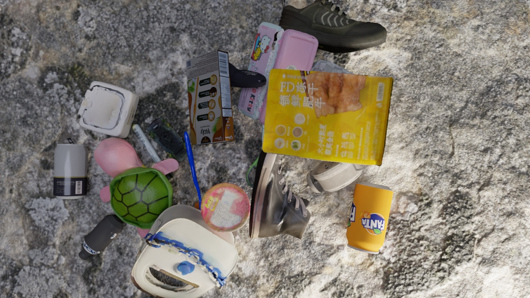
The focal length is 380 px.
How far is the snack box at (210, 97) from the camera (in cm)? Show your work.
Endpoints: (206, 53), (213, 143)
True size ≈ 19.1 cm
Size in the image = sqrt((213 - 206)^2 + (143 - 53)^2) = 90 px
Depth = focal length * true size / size in the image = 380 * 19.1 / 90 = 80.6 cm
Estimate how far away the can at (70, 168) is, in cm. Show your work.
Endpoints: (69, 138), (68, 199)
True size ≈ 13.0 cm
Size in the image = sqrt((69 - 68)^2 + (199 - 138)^2) = 61 px
Depth = focal length * true size / size in the image = 380 * 13.0 / 61 = 81.0 cm
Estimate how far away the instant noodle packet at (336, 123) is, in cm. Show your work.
Endpoints: (265, 109), (388, 122)
True size ≈ 23.2 cm
Size in the image = sqrt((388 - 265)^2 + (122 - 109)^2) = 124 px
Depth = focal length * true size / size in the image = 380 * 23.2 / 124 = 71.1 cm
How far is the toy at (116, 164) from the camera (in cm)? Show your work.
Endpoints: (176, 160), (141, 238)
True size ≈ 17.9 cm
Size in the image = sqrt((176 - 141)^2 + (238 - 160)^2) = 85 px
Depth = focal length * true size / size in the image = 380 * 17.9 / 85 = 80.0 cm
